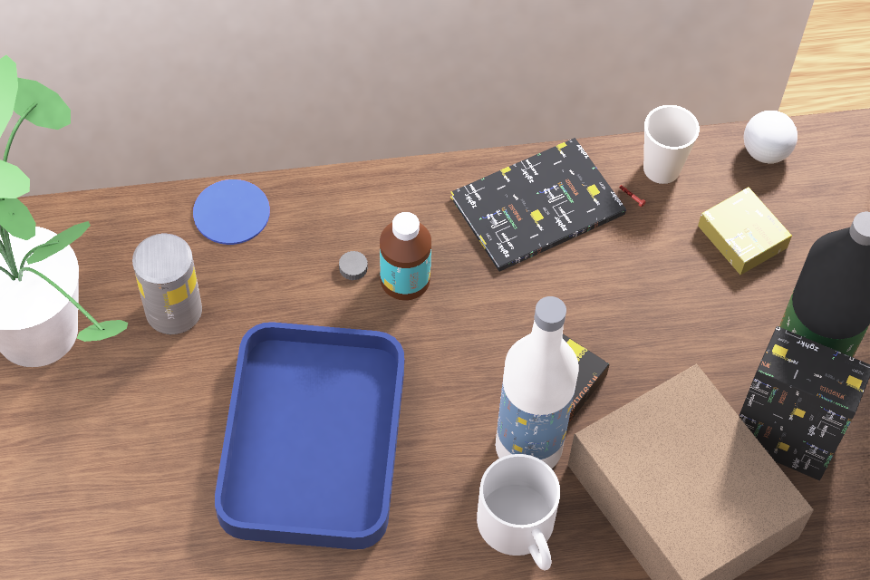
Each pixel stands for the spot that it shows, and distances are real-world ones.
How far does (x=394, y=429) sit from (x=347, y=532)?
0.435 ft

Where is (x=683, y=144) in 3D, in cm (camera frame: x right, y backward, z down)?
(30.6, -204.7, -17.9)

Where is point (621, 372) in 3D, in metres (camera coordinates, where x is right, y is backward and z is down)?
(0.215, -1.925, 0.096)

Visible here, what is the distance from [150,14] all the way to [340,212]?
1.525 ft

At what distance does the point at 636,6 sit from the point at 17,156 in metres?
0.948

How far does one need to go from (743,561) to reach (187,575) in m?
0.592

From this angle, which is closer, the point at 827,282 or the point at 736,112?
the point at 827,282

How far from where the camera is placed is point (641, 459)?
5.842 feet

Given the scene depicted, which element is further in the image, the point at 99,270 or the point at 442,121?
the point at 442,121

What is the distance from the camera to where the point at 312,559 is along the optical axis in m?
1.798

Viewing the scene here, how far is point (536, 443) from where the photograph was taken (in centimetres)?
178.5

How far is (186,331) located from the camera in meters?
1.936

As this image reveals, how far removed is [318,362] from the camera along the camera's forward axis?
192.0 centimetres

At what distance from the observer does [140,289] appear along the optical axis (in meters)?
1.871

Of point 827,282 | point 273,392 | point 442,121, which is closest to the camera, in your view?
point 827,282

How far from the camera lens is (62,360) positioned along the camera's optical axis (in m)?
1.917

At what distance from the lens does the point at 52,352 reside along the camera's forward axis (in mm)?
1890
